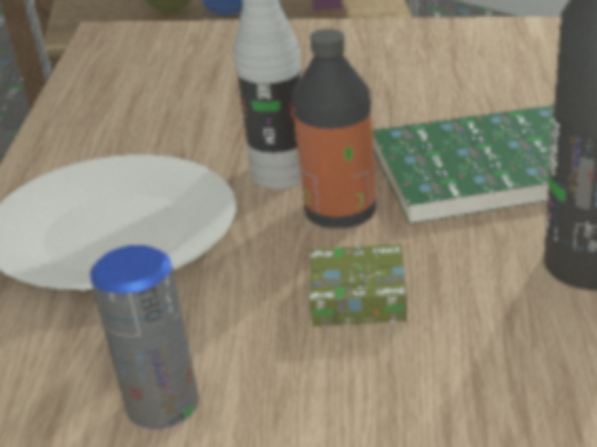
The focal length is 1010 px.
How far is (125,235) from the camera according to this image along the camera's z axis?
979 mm

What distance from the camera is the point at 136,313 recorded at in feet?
2.310

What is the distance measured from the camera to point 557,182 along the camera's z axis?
0.825 metres

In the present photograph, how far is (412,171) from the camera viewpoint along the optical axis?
100.1cm

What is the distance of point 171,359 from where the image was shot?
28.97 inches
